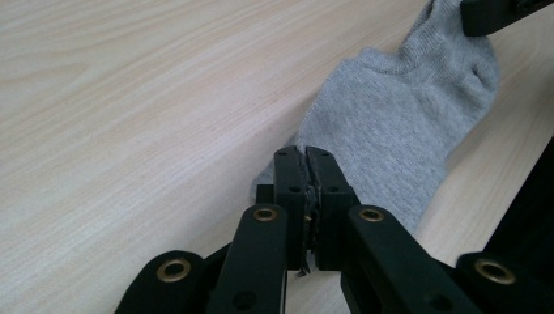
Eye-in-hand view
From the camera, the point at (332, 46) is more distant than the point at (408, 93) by 41 mm.
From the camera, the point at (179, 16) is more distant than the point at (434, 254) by 59 mm.
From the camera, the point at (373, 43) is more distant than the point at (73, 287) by 104 mm.
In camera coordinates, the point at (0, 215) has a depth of 130 mm.
